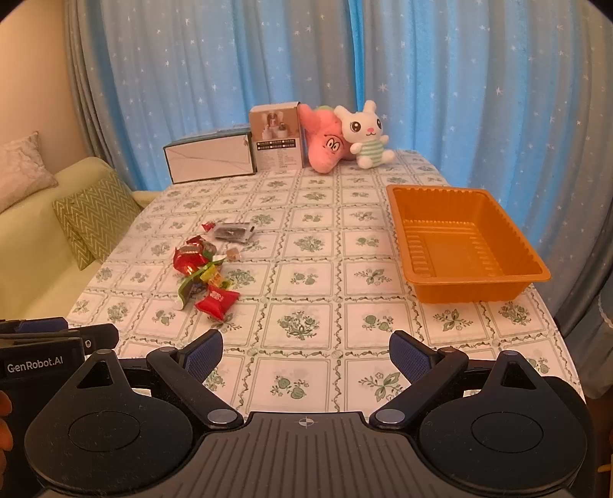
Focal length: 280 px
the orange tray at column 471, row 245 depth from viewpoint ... 45 cm
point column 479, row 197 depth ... 48 cm
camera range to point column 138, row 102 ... 110 cm
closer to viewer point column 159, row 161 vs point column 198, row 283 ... point column 198, row 283
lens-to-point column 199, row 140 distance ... 73 cm
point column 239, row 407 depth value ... 28 cm
